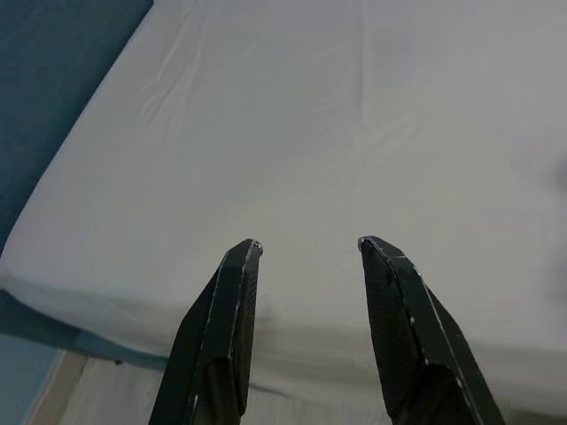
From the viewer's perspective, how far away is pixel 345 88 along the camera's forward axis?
41.0cm

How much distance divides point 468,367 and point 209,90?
1.570 feet

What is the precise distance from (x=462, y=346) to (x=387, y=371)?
0.066 ft

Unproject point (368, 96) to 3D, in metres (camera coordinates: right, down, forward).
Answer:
(0.090, -0.127, 0.391)

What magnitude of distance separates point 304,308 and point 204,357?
22.0 cm

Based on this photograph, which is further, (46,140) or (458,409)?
(46,140)

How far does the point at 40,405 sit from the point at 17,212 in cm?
45.1

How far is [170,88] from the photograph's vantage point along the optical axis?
51.0 cm

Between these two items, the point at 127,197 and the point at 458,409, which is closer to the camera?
the point at 458,409

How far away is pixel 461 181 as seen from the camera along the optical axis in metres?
0.302

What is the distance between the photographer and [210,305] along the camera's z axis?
7.7 centimetres

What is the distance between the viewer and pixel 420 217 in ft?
0.962

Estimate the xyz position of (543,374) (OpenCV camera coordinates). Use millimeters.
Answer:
(163, 101, 225)

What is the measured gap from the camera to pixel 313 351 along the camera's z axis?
277 mm

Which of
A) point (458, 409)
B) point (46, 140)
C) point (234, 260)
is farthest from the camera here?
point (46, 140)

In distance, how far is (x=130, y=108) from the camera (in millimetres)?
503

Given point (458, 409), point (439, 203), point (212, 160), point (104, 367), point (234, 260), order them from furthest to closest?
point (104, 367), point (212, 160), point (439, 203), point (234, 260), point (458, 409)

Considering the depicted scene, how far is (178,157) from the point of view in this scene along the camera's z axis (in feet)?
1.375

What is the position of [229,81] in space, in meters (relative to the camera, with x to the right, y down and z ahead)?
(-0.075, -0.178, 0.484)

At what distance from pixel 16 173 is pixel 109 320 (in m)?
0.231

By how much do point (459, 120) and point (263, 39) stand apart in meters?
0.318

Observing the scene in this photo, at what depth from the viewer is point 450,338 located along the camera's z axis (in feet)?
0.228

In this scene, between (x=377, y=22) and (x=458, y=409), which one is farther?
(x=377, y=22)
